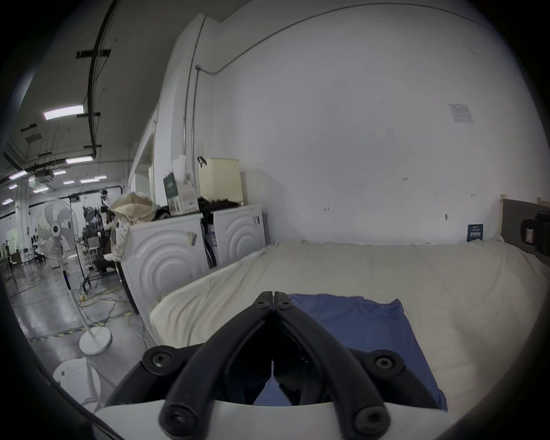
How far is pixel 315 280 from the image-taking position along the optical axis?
0.663 m

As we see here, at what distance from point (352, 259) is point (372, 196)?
0.553m

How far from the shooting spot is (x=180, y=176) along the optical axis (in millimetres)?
938

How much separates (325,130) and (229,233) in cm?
113.9

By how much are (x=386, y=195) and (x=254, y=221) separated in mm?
1105

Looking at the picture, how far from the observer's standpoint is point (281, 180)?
1.524m

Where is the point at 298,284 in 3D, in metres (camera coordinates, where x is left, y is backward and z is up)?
(-0.098, -0.648, -0.268)

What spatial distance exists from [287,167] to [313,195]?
0.363 m

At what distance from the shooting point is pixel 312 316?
44.4 cm

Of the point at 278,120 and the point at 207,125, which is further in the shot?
the point at 207,125

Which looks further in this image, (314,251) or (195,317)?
(314,251)

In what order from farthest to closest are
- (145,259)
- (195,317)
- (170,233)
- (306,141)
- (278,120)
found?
(278,120), (306,141), (170,233), (145,259), (195,317)

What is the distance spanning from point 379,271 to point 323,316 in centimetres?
38.3

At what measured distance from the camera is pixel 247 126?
1657 millimetres

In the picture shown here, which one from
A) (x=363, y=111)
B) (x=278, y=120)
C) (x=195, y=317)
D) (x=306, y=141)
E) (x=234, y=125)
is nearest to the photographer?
(x=195, y=317)

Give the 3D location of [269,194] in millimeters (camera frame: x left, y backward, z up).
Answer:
(57, -1630, 264)

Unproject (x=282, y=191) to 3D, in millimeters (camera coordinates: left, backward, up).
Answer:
(-66, -1535, 276)

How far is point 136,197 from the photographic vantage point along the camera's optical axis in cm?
73.7

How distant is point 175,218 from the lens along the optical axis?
0.848m

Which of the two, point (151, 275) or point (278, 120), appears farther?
point (278, 120)

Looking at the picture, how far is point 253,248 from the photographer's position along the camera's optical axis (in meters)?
1.422

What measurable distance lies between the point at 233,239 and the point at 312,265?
67.2cm

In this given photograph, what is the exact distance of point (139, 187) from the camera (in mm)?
3462
